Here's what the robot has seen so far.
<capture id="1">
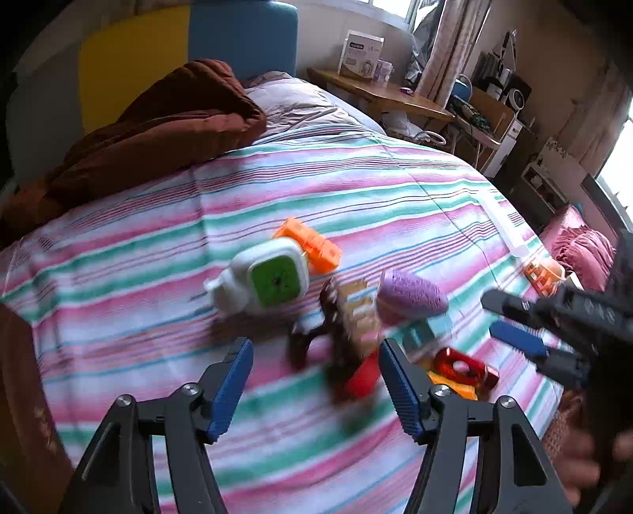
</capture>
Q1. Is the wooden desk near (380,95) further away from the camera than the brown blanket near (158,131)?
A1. Yes.

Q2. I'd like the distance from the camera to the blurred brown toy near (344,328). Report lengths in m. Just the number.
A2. 0.150

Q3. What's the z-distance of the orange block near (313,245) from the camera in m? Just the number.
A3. 0.209

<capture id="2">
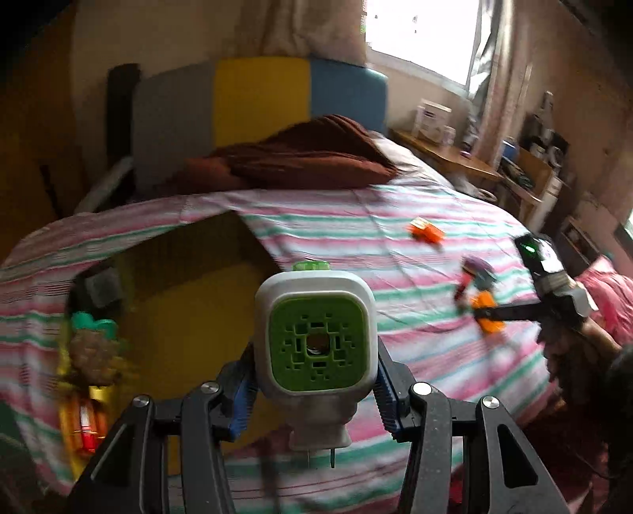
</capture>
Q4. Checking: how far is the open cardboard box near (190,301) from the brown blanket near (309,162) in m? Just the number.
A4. 0.363

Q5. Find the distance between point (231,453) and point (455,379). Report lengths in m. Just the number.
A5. 0.250

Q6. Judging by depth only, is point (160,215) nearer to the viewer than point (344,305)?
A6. No.

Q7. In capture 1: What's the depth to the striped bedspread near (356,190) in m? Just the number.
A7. 0.314

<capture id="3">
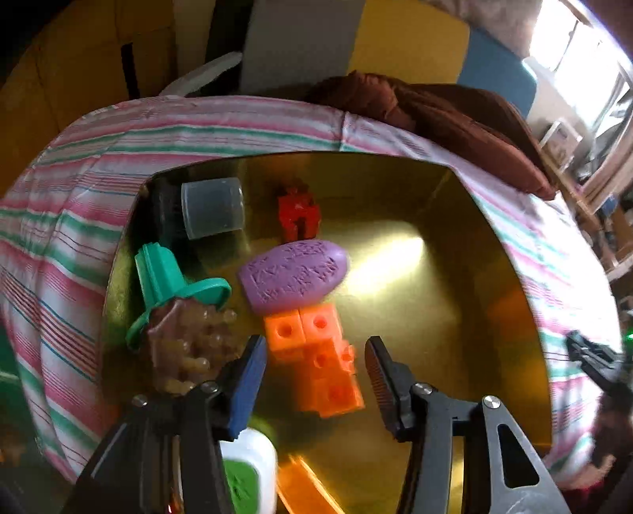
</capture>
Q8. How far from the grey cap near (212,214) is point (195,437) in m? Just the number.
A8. 0.143

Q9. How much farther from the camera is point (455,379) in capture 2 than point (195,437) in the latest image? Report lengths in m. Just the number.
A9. 0.180

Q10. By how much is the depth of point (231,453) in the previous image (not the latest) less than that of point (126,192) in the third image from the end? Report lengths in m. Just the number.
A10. 0.078

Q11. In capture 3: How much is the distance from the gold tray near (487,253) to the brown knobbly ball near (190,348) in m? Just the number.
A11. 0.224

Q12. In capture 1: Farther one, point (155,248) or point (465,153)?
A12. point (465,153)

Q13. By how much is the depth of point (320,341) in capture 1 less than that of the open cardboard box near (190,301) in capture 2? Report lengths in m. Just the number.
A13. 0.081

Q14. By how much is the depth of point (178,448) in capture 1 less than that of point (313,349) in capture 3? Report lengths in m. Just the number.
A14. 0.089

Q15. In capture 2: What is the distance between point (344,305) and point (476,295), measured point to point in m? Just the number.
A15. 0.364

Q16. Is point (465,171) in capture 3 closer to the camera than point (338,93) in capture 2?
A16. Yes.

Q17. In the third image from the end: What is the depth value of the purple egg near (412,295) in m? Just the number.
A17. 0.204

